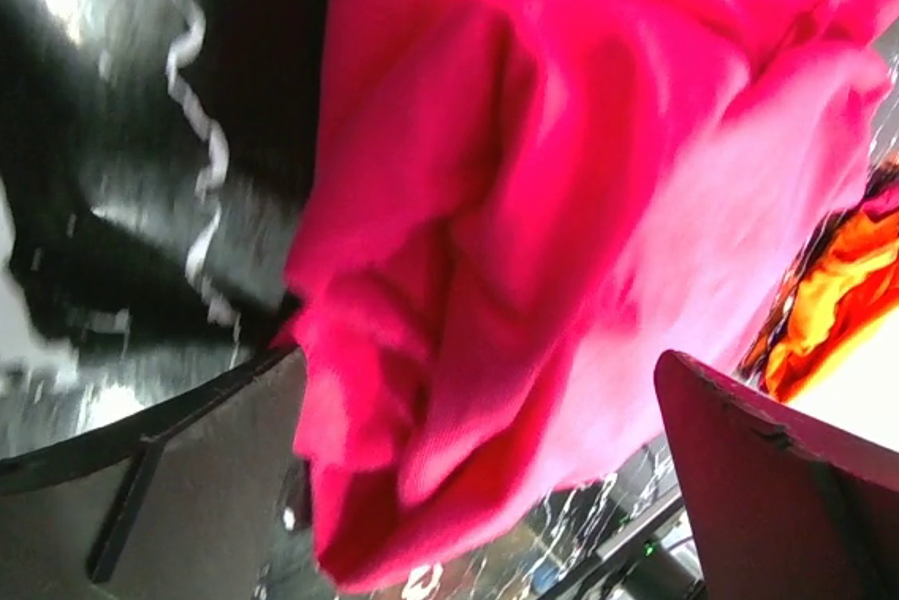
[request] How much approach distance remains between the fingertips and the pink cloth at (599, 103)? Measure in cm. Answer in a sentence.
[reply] The forward distance from the fingertips along the tool axis to the pink cloth at (599, 103) is 2.0 centimeters.
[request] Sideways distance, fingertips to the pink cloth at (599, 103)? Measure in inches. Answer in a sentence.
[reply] In the left-right direction, the pink cloth at (599, 103) is displaced from the claw by 0.9 inches to the right.
